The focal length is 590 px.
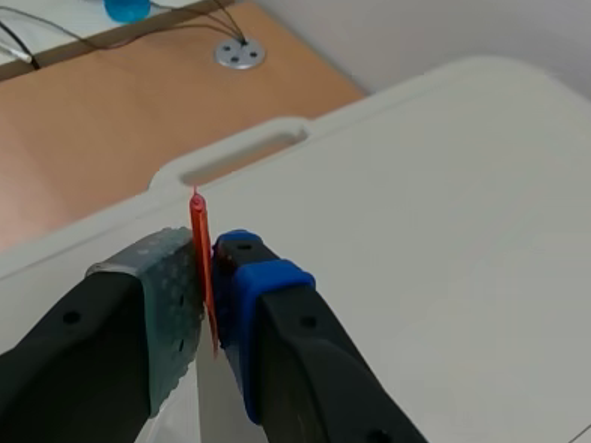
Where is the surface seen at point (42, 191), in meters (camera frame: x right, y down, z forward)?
(-0.299, -0.036, 0.682)

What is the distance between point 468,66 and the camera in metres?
0.518

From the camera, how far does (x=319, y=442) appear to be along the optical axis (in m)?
0.067

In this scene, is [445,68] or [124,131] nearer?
[445,68]

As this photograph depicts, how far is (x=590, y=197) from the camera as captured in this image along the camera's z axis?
0.433 meters

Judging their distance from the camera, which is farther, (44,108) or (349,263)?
(44,108)

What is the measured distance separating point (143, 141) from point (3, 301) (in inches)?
17.18

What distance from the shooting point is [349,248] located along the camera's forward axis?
0.387 m

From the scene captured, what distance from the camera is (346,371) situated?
0.252 feet

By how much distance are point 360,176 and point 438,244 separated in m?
0.075

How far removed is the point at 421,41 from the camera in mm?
719

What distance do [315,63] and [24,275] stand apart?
62.3cm

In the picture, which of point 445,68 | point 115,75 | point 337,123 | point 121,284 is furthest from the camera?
point 115,75

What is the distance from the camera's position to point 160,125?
2.518ft

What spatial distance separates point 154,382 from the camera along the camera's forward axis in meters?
0.108

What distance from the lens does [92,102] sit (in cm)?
78.6

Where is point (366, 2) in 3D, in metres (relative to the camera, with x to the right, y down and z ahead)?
(0.090, -0.281, 0.765)

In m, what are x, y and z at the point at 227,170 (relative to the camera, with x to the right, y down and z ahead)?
(-0.050, -0.037, 0.433)

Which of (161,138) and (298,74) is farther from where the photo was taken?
(298,74)

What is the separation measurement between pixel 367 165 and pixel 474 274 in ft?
0.360

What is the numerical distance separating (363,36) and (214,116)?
0.226m

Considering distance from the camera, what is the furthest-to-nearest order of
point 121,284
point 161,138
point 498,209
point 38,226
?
1. point 161,138
2. point 38,226
3. point 498,209
4. point 121,284

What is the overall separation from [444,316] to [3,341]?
0.259 m
